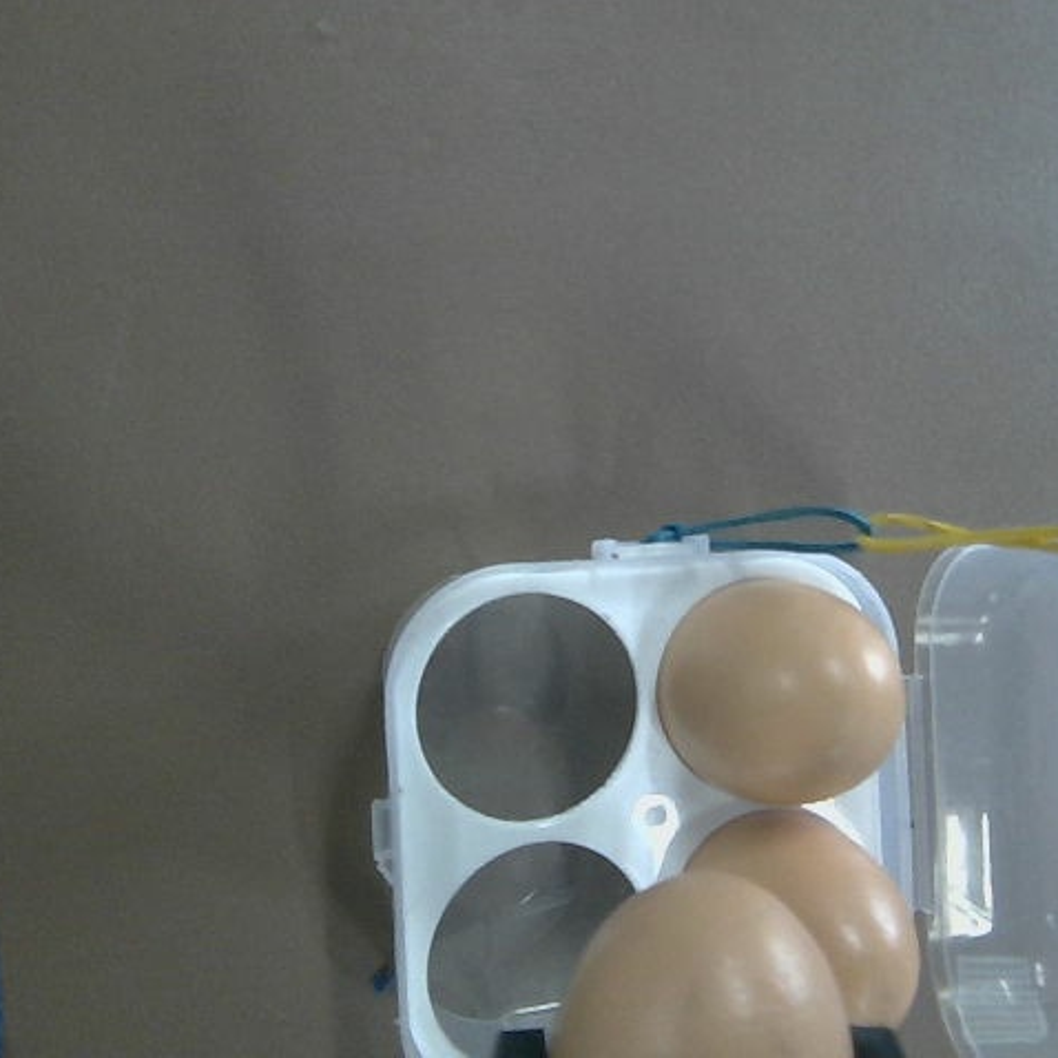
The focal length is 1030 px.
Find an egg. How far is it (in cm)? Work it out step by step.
Location: (782, 702)
Endpoints: (667, 642), (893, 743)
Span in the image = √((893 − 667)² + (743 − 642)²) = 248 px
Real span ≈ 4.6 cm
Distance from the camera = focal length × real span ÷ span in the image = 1030 × 4.6 ÷ 248 = 19.1 cm
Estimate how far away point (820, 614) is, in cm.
19.1
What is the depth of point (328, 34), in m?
0.21
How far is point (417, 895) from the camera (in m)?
0.19
